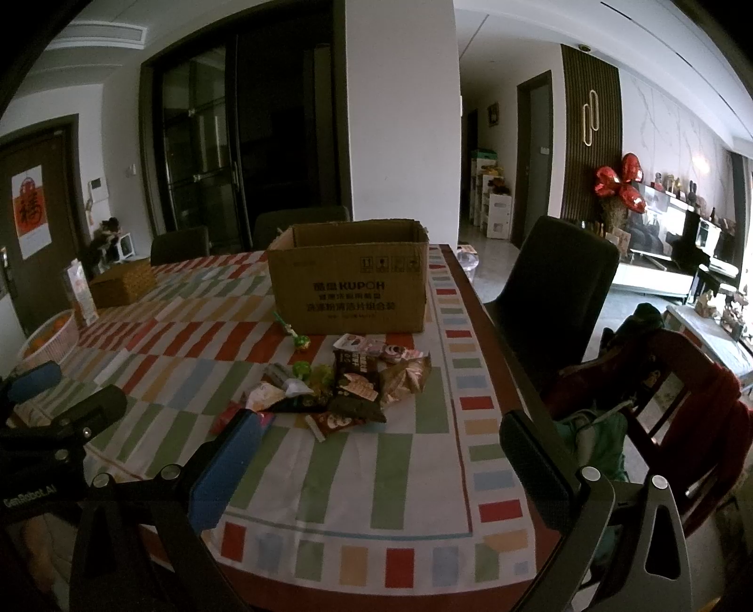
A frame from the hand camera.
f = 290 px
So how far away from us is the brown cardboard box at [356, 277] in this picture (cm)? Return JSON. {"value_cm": 40.3}
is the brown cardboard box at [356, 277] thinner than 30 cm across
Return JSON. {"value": true}
